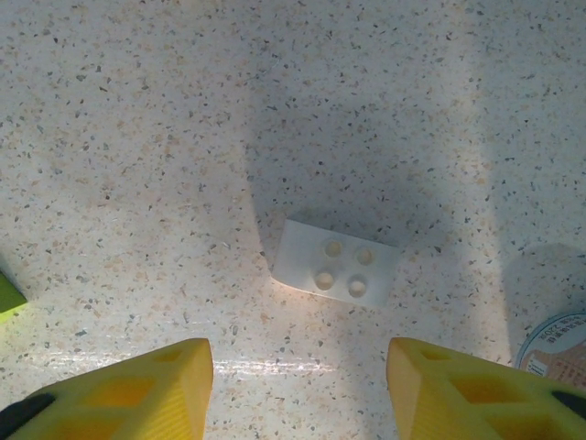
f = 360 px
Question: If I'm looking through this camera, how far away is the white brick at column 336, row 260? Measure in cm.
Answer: 17.1 cm

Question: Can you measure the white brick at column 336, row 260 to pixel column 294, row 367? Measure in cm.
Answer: 6.8 cm

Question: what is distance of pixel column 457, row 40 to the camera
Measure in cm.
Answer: 19.2 cm

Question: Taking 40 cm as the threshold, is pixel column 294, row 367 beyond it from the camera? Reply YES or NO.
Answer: NO

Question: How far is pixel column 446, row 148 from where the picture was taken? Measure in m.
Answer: 0.195 m

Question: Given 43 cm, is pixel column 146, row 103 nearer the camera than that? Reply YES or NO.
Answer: YES

